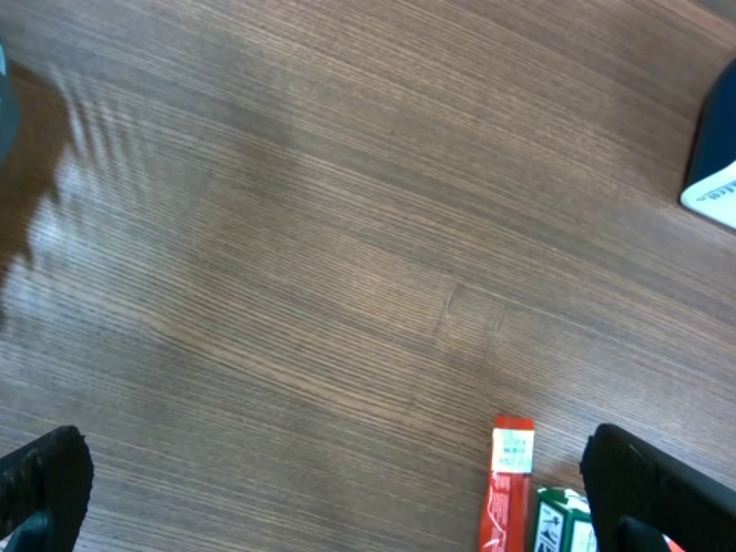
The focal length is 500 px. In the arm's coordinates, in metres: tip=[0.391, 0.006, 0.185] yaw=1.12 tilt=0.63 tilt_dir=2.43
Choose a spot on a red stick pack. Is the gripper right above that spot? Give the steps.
Red stick pack: at (511, 466)
Spot straight below the gripper: (275, 385)
Gap right in the picture ≈ 0.144 m
Gap up in the picture ≈ -0.049 m
Picture right, in the arm's axes = (cos(yaw), sin(yaw)) = (cos(1.12), sin(1.12)) = (0.436, 0.900)
Picture up, in the arm's axes = (-sin(yaw), cos(yaw)) = (-0.900, 0.436)
Move = gap right * picture right + gap up * picture up = 0.144 * (0.436, 0.900) + (-0.049) * (-0.900, 0.436) = (0.107, 0.108) m
Goal = tip + move = (0.391, 0.006) + (0.107, 0.108) = (0.498, 0.114) m
Distance to move = sqrt(0.107^2 + 0.108^2) = 0.152 m
Lined up (within 0.02 m)? 0.152 >= 0.02, so no
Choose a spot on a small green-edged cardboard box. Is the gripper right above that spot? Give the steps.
Small green-edged cardboard box: at (565, 531)
Spot straight below the gripper: (275, 385)
Gap right in the picture ≈ 0.159 m
Gap up in the picture ≈ -0.079 m
Picture right, in the arm's axes = (cos(yaw), sin(yaw)) = (cos(1.12), sin(1.12)) = (0.436, 0.900)
Picture up, in the arm's axes = (-sin(yaw), cos(yaw)) = (-0.900, 0.436)
Move = gap right * picture right + gap up * picture up = 0.159 * (0.436, 0.900) + (-0.079) * (-0.900, 0.436) = (0.140, 0.109) m
Goal = tip + move = (0.391, 0.006) + (0.140, 0.109) = (0.531, 0.115) m
Distance to move = sqrt(0.140^2 + 0.109^2) = 0.177 m
Lined up (within 0.02 m)? 0.177 >= 0.02, so no
